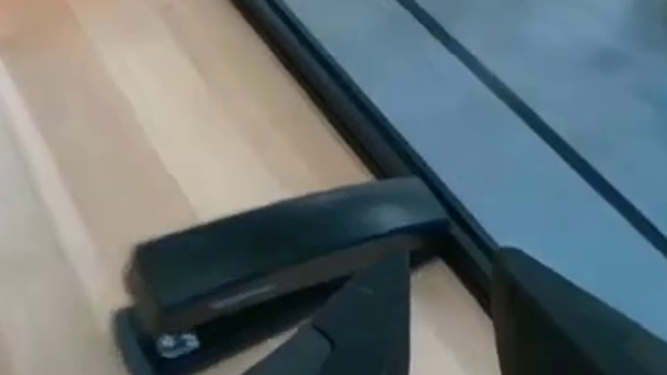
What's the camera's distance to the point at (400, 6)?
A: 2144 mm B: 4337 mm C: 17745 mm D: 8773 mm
A
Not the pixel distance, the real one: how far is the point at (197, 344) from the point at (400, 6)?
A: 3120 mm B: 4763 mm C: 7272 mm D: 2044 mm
D
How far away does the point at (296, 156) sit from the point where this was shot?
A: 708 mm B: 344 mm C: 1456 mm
B
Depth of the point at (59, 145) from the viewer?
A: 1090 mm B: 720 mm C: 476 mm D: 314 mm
D
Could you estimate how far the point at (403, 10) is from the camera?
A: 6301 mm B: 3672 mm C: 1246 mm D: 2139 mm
D
